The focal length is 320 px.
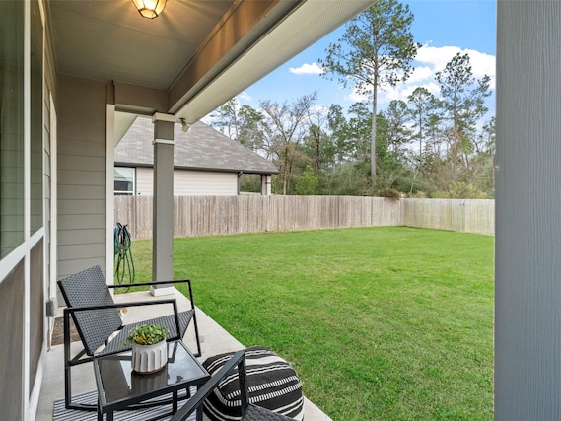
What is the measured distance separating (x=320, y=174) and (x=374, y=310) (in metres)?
14.3

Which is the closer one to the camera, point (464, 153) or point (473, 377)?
point (473, 377)

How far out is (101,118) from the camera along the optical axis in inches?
154

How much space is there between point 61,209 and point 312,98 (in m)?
16.0

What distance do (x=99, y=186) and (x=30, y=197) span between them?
2544mm

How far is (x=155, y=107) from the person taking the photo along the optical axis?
13.8 feet

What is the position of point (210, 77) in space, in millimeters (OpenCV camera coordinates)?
(-660, -1251, 3011)

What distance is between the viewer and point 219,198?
10.7 m

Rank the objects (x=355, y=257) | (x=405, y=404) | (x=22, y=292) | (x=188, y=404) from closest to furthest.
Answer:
(x=188, y=404), (x=22, y=292), (x=405, y=404), (x=355, y=257)

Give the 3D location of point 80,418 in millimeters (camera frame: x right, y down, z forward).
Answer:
(-1172, 1217, 1850)

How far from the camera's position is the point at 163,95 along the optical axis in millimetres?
4224

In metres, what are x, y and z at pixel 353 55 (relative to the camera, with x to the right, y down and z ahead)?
(2.98, -6.36, 13.35)

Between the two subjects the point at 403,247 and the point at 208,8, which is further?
the point at 403,247

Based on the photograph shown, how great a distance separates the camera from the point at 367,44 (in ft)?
41.5

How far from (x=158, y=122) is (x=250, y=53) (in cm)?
229

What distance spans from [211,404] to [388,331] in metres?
2.36

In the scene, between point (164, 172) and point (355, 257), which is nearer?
point (164, 172)

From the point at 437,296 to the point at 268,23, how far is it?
4394 mm

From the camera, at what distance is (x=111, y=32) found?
278 centimetres

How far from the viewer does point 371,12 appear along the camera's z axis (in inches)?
462

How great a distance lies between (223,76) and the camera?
9.60 ft

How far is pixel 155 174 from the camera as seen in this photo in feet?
14.2

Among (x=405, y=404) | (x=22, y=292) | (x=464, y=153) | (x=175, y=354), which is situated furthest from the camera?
(x=464, y=153)
